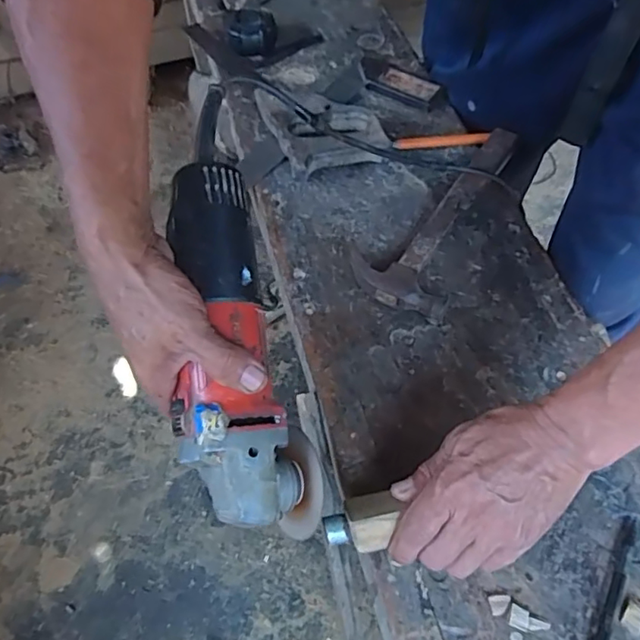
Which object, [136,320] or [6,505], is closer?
[136,320]

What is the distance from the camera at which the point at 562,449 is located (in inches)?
13.54

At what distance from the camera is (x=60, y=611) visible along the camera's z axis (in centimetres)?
78.0

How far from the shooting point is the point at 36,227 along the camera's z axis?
1.23 meters

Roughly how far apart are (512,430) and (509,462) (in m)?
0.02

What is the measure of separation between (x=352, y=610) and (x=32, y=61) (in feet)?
1.46

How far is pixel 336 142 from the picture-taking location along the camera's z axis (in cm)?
61.0

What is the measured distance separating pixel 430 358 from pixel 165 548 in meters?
0.58

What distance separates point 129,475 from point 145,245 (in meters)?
0.67

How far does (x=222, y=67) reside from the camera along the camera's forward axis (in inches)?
28.56

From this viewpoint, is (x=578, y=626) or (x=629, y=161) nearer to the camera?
(x=578, y=626)

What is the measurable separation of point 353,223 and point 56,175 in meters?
0.96

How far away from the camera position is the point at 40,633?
758mm

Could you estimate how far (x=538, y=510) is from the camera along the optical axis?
348mm

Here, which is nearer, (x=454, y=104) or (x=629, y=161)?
(x=629, y=161)

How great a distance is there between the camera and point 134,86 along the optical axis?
335 millimetres

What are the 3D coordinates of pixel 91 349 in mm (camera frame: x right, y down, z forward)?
(-434, 59, 1045)

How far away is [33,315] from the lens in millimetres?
1098

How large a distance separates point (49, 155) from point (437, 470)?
123.1 cm

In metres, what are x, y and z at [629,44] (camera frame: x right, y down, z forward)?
(0.218, -0.192, 0.418)

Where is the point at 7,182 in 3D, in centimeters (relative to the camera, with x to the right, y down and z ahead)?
(-69.7, -30.1, 125.8)

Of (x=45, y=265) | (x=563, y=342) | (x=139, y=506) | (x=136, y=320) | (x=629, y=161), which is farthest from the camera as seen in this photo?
(x=45, y=265)

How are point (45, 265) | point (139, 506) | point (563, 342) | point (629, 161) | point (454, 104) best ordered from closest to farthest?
1. point (629, 161)
2. point (563, 342)
3. point (454, 104)
4. point (139, 506)
5. point (45, 265)
